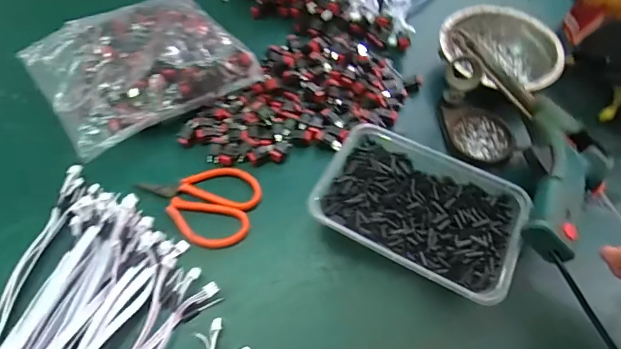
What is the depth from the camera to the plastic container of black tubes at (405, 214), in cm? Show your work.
Edge pixels: (329, 161), (519, 256)
Physical size across the line of sight ≈ 18.3 cm
Apparent size = √((519 - 329)² + (256 - 161)²) = 212 px
Focal length ≈ 410 px
Distance from the camera = focal length · physical size / apparent size = 410 · 18.3 / 212 = 35.4 cm
